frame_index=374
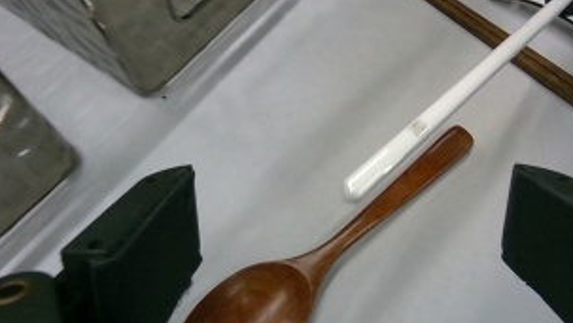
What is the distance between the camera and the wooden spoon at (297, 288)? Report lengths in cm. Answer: approximately 17.9 cm
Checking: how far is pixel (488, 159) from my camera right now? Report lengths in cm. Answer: approximately 21.7 cm
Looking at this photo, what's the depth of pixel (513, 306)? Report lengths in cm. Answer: approximately 18.4 cm
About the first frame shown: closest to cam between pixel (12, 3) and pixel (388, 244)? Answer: pixel (388, 244)
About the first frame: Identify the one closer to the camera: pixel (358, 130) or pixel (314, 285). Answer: pixel (314, 285)
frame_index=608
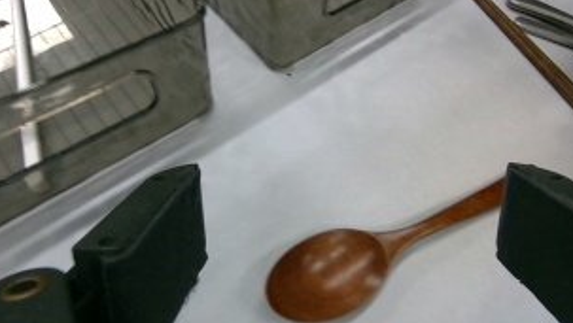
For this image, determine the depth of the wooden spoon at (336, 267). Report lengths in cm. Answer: approximately 19.9 cm
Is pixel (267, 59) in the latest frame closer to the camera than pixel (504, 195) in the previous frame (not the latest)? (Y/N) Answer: N
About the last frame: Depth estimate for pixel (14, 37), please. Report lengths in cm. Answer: approximately 26.5 cm
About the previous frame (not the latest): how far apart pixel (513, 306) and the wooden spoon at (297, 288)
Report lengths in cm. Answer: approximately 10.2 cm
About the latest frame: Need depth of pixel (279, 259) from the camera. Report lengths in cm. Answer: approximately 21.5 cm
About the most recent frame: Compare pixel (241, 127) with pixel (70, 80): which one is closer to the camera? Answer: pixel (70, 80)
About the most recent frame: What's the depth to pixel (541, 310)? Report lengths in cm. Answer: approximately 20.9 cm
